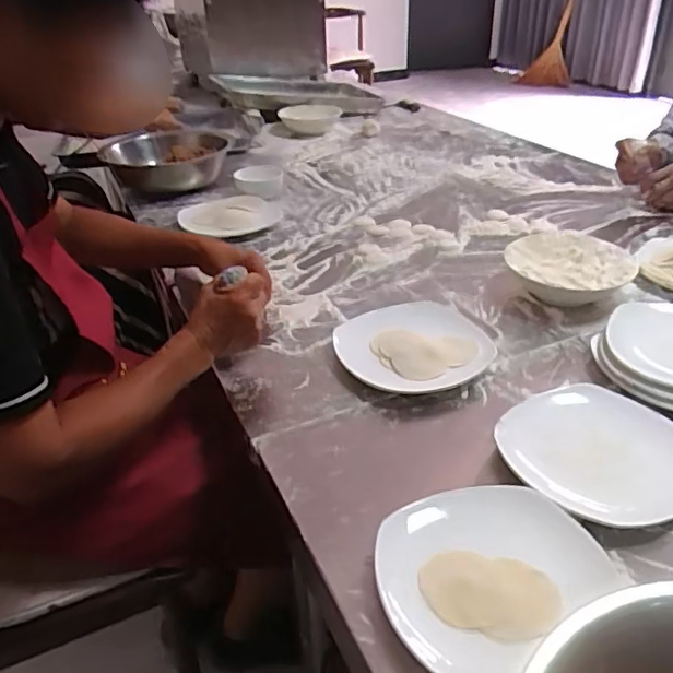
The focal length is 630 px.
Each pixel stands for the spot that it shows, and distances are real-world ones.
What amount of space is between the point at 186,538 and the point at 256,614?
37.0 centimetres

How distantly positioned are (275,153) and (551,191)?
67.6 centimetres

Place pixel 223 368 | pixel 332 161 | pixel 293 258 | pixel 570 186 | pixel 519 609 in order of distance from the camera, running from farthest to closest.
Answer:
pixel 332 161 > pixel 570 186 > pixel 293 258 > pixel 223 368 > pixel 519 609

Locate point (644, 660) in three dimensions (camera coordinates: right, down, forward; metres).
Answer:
(0.194, 0.205, 0.398)

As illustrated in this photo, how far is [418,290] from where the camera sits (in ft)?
3.00

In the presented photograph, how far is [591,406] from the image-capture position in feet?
2.09

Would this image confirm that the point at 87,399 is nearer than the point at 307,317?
Yes

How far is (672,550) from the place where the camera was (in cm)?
52.6

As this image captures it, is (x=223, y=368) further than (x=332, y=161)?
No

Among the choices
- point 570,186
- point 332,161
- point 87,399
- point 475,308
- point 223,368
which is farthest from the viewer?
point 332,161

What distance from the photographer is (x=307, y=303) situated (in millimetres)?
887

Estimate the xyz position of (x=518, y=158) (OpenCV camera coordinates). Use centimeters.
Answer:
(41.0, -40.0, 142.0)

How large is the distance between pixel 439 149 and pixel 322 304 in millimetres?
774

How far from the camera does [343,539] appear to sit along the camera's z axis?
551 millimetres

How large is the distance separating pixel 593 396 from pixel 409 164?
2.842ft

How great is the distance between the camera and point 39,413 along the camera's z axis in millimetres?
541

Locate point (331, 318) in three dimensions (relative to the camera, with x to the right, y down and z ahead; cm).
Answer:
(-0.7, -2.5, 85.9)

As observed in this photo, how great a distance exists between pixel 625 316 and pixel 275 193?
0.71 m

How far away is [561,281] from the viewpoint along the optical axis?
81.2 cm

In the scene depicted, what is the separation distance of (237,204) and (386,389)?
64.3 centimetres

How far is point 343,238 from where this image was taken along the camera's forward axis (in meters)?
1.08

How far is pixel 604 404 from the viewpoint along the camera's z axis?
25.11 inches
